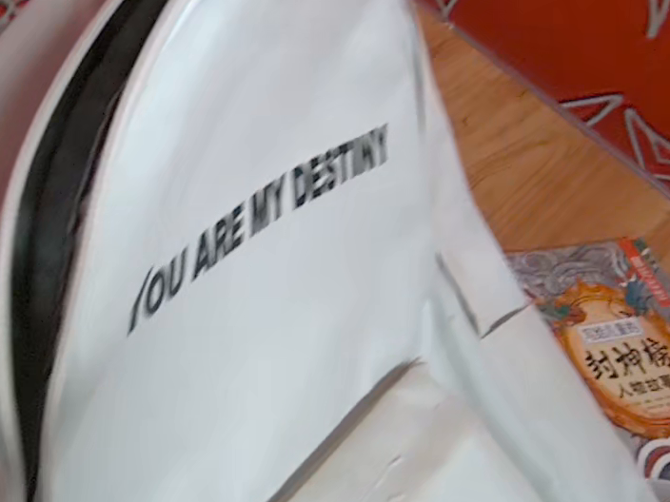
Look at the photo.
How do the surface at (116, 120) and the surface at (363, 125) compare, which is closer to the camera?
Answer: The surface at (116, 120).
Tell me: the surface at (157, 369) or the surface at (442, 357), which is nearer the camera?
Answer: The surface at (157, 369).
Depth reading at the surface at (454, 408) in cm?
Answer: About 31.5 cm.
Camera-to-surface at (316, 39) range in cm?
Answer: About 21.9 cm.
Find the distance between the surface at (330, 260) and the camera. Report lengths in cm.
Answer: About 26.0 cm.
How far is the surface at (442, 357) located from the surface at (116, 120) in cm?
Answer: About 23.2 cm.
